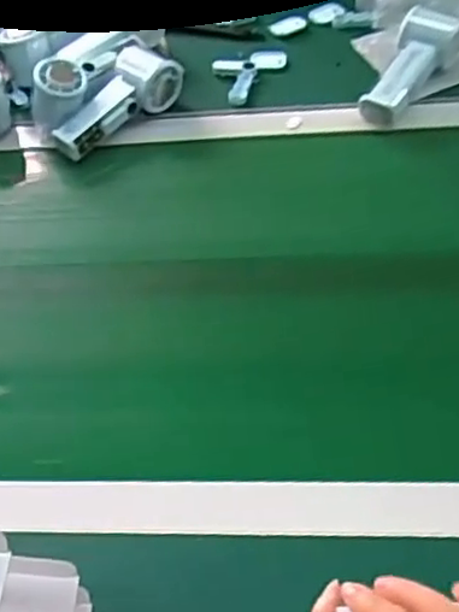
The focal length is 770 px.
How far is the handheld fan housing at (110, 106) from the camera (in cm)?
84.9
